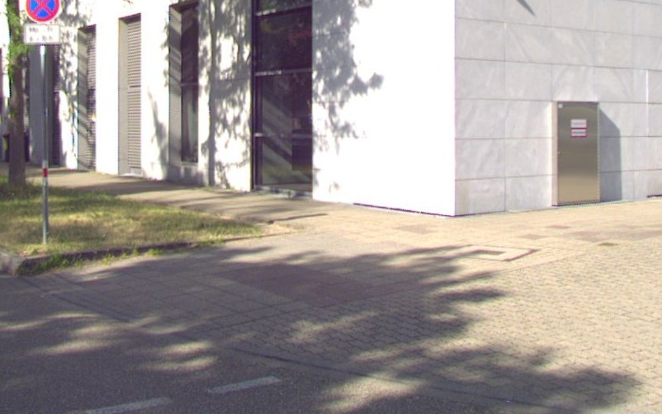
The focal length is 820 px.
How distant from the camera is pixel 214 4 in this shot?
17588 mm

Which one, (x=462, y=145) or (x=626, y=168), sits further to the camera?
(x=626, y=168)

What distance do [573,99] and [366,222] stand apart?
176 inches

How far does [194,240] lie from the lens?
33.6 ft

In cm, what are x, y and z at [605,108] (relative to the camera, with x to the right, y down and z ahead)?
(465, -167, 1460)

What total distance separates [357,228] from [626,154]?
6140mm

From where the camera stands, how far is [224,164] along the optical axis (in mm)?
17629

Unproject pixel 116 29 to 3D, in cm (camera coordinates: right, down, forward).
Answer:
(-583, -468, 2162)

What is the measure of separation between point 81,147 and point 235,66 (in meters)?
9.27

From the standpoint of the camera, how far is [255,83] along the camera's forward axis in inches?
657

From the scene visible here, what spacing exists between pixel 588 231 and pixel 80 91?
17437mm

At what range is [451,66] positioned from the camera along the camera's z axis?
40.6ft

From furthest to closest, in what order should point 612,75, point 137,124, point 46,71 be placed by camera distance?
point 46,71
point 137,124
point 612,75

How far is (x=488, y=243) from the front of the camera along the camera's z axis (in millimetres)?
10030

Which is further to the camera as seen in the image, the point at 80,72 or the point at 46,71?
the point at 46,71

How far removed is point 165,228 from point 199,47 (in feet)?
26.0

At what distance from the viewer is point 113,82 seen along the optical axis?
2196cm

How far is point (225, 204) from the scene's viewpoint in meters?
14.9

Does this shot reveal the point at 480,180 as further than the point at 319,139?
No

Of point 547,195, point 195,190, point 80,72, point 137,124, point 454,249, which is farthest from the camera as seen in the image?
point 80,72

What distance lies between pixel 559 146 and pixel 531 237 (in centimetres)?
383

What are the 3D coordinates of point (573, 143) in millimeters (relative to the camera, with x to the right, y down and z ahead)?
(3930, -1041, 14028)

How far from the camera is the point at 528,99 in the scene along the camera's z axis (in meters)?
13.4
